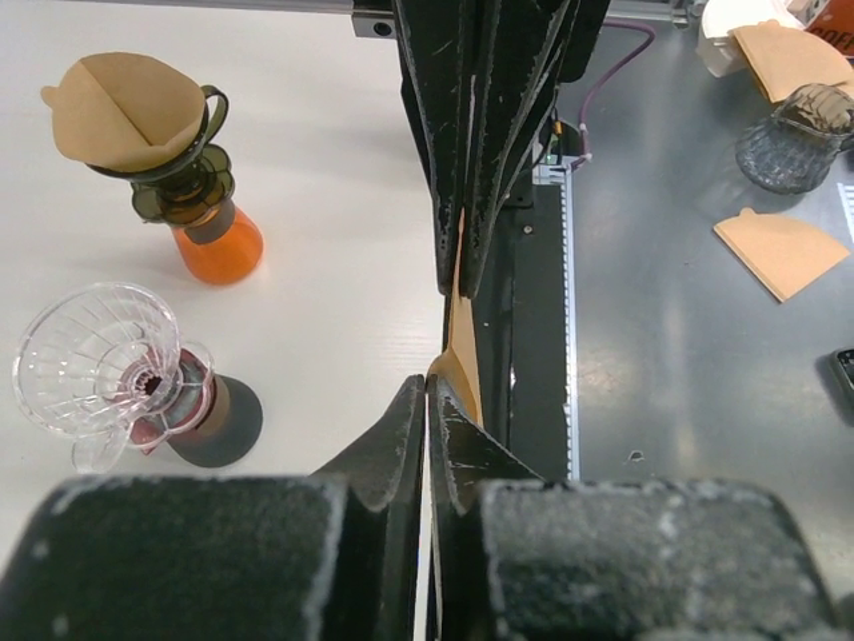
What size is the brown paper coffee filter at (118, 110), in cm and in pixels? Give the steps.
Real size ≈ 11.6 cm
Edges: (41, 92), (197, 129)
Size in pixels = sqrt((197 - 41)^2 + (129 - 92)^2) = 160 px
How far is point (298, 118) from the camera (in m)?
0.680
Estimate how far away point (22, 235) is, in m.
0.610
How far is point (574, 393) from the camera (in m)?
0.539
